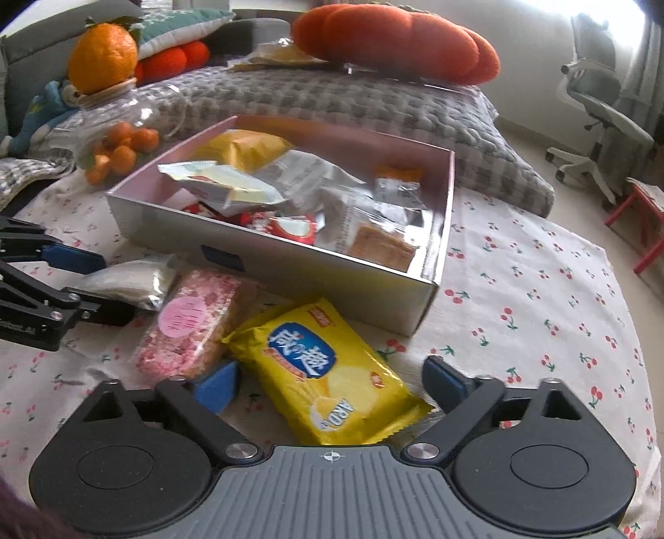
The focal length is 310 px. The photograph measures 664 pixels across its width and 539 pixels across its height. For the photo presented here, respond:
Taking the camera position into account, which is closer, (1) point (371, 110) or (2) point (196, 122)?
(1) point (371, 110)

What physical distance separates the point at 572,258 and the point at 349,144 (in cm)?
25.6

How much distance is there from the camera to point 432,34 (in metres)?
0.311

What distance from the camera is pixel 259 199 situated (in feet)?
0.641

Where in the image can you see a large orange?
(102, 54)

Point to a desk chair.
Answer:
(598, 108)

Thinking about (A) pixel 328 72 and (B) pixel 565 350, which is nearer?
(B) pixel 565 350

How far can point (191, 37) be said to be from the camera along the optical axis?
528 mm

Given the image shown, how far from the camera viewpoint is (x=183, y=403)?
73mm

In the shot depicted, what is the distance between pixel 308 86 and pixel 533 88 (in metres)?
1.961

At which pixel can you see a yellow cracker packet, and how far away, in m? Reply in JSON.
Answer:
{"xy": [328, 373], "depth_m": 0.134}

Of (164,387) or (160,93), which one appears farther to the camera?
(160,93)

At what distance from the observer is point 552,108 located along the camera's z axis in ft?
4.573

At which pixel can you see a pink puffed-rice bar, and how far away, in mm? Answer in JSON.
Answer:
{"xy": [189, 324], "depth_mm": 141}

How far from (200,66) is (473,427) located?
36.16 inches

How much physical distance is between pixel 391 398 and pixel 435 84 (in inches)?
20.43

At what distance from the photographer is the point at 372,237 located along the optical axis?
17.1cm

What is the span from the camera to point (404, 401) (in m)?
0.128

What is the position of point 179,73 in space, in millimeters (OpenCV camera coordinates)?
(-387, -534, 568)

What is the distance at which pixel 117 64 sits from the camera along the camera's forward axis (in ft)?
0.723

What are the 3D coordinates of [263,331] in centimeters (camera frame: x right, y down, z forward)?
(-3.4, 2.2, 14.5)

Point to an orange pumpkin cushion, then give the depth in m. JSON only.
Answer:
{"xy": [394, 46], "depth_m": 0.331}
